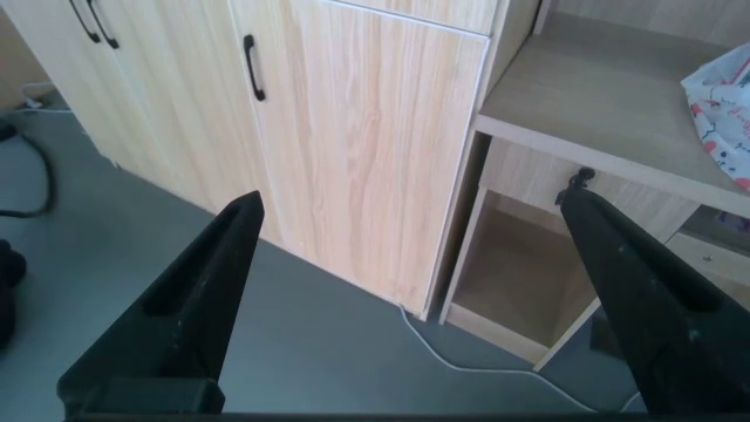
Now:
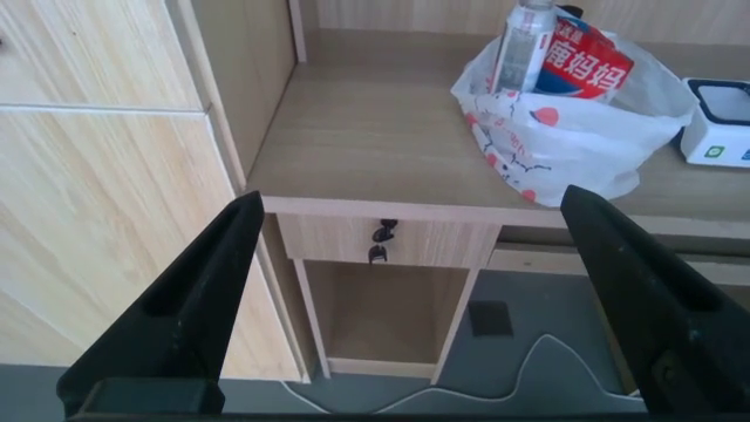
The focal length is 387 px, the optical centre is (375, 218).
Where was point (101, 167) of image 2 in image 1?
[387, 65]
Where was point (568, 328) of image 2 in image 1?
hidden
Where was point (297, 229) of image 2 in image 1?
[501, 157]
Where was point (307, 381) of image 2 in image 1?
[423, 318]
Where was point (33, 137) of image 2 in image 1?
[356, 33]
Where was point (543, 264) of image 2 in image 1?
[723, 264]
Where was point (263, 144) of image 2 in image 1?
[498, 85]
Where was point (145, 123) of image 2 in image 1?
[440, 37]
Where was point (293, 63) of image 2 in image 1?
[528, 33]
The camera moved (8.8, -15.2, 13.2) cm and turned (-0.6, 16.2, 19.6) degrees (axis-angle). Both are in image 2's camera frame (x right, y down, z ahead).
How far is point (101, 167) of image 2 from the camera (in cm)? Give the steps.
Same point in image 1: (387, 65)
Lens distortion: small
With the camera's turn undone = (387, 65) rotated by (0.6, -16.2, -19.6) degrees = (221, 77)
Disparity in x = 221 − 101 = 120 px
Pixels from centre = 221 − 375 = -154 px
Depth = (focal length × move right − pixels from centre × move ahead) / disparity = (387 × 8.8 − (-154) × 13.2) / 120 = (3405.6 − (-2032.8)) / 120 = 5438.4 / 120 = 45.3 cm
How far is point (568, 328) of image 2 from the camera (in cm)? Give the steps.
Same point in image 1: hidden, so can't triangulate
Depth by eye ≈ 110.6 cm
